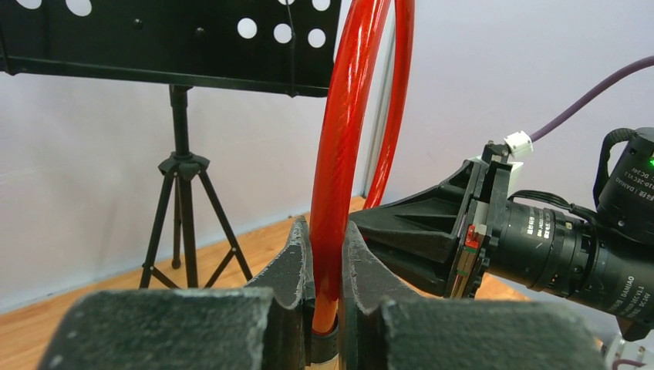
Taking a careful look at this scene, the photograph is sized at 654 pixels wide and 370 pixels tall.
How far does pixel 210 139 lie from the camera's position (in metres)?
0.709

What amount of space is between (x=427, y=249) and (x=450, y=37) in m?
0.772

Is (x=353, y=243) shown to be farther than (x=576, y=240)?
No

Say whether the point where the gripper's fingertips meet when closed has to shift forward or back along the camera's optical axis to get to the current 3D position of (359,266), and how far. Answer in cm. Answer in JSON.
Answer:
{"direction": "back", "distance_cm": 5.3}

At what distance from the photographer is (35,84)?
492mm

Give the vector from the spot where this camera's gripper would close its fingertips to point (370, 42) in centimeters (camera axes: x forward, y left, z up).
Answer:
(-4.8, -1.3, 6.2)

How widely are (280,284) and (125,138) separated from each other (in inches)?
25.28

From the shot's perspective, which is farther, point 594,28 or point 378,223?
point 594,28

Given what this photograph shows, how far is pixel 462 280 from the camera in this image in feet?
0.727

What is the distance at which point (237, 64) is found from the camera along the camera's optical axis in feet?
1.328

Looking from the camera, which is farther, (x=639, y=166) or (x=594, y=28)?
(x=594, y=28)

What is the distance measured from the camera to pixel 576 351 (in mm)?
32

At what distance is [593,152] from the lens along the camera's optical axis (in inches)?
26.02

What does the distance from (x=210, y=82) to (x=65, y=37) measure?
0.485ft

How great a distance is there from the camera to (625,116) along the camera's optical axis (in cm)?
61.5

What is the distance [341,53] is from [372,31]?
0.011 metres

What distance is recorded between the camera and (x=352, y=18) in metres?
0.103

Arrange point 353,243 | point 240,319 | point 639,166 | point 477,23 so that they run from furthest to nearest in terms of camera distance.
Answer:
point 477,23 > point 639,166 > point 353,243 > point 240,319

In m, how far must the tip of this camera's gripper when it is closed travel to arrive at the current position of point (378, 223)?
0.097

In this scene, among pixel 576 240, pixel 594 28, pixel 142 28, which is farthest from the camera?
pixel 594 28

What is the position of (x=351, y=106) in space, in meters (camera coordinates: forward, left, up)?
(0.099, -0.005, 0.024)

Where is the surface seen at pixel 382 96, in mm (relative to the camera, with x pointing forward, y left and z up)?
(994, -149, 273)

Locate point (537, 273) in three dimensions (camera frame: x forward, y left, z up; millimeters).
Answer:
(217, -135, -56)

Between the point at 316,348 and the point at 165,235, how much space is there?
70.1cm

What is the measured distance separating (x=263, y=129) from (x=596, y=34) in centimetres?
69.6

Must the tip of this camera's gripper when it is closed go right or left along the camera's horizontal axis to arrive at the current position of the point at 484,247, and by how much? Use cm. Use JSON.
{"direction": "right", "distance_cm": 9.5}

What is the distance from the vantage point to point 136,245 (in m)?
0.689
